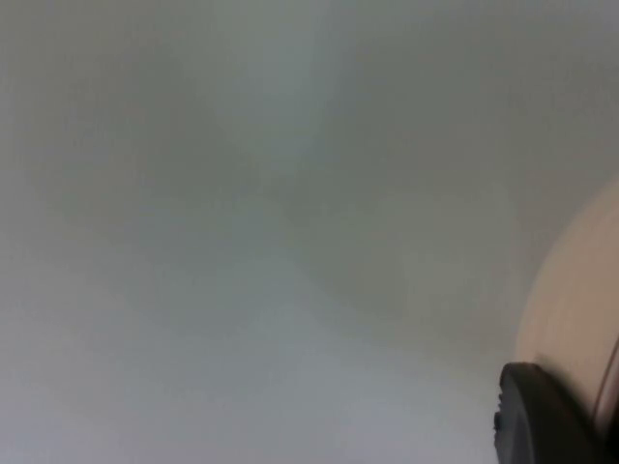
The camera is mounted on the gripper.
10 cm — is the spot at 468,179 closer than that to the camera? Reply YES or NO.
NO

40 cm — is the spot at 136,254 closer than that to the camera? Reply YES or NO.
YES

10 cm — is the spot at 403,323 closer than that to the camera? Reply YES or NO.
NO

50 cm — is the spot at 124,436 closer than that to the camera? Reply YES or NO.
YES

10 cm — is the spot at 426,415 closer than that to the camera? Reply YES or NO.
NO

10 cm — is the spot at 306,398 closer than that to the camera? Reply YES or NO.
NO

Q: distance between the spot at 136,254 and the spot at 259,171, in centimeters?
5.0

